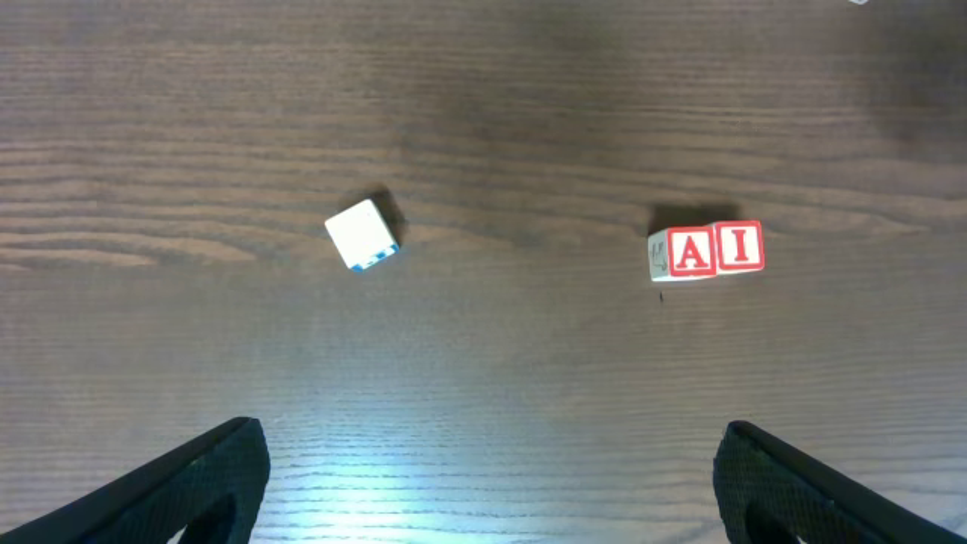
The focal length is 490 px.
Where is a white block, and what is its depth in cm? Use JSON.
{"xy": [741, 247], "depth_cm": 29.3}
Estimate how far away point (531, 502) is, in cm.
30.2
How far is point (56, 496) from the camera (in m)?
0.284
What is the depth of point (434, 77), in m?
0.322
